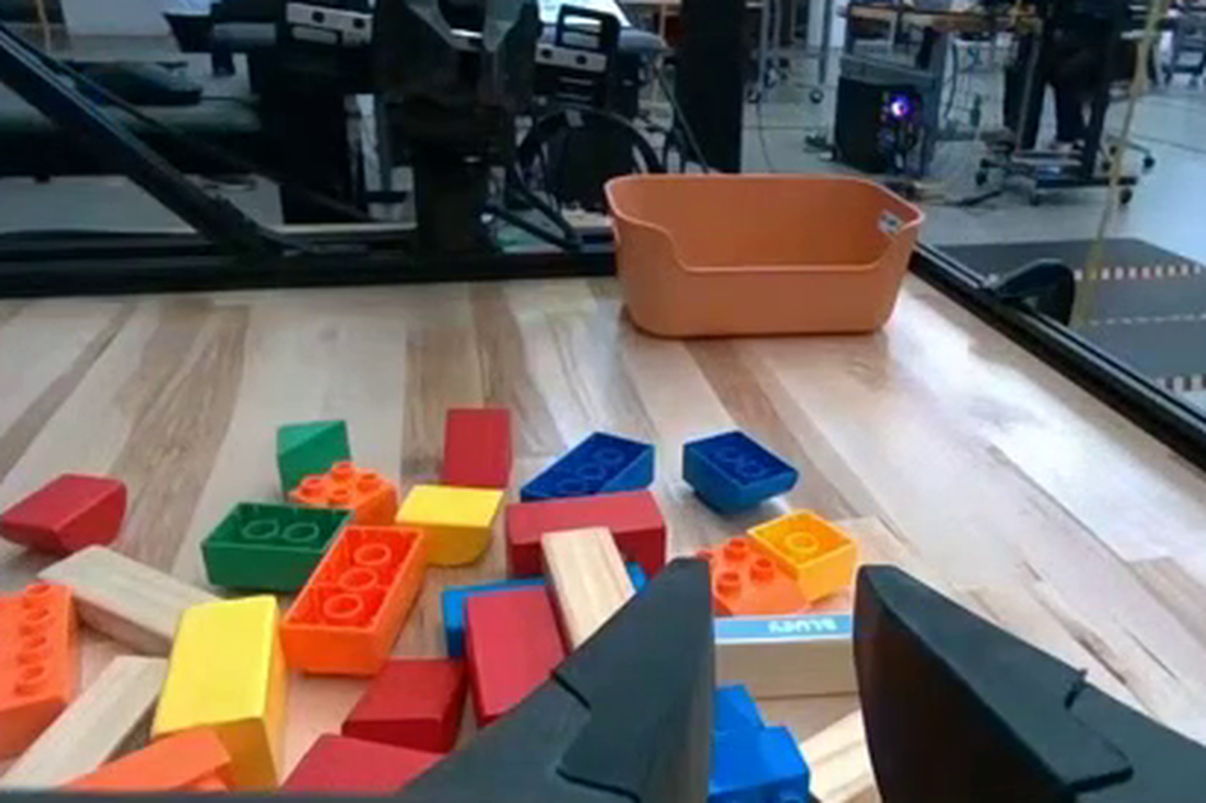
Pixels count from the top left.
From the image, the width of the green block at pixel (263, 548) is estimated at 44 mm.
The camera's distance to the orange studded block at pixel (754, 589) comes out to 352 mm.
